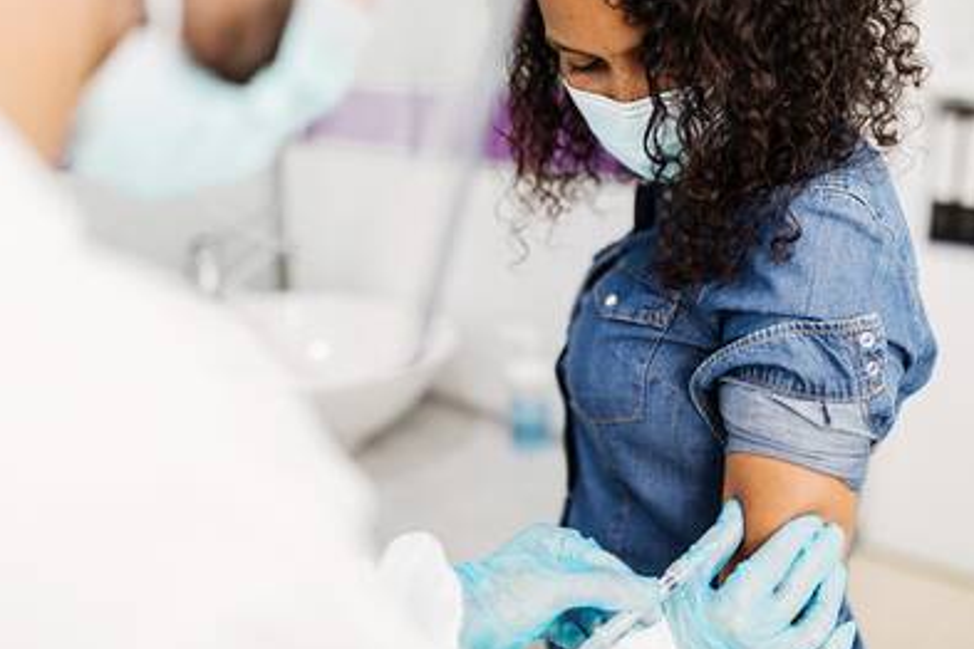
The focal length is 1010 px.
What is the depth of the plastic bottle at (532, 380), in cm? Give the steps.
Opposite edges: (527, 328), (534, 449)
True size ≈ 15.6 cm
Size in the image = √((534 - 527)² + (449 - 328)²) = 121 px
Distance = focal length · true size / size in the image = 1010 · 15.6 / 121 = 130.2 cm
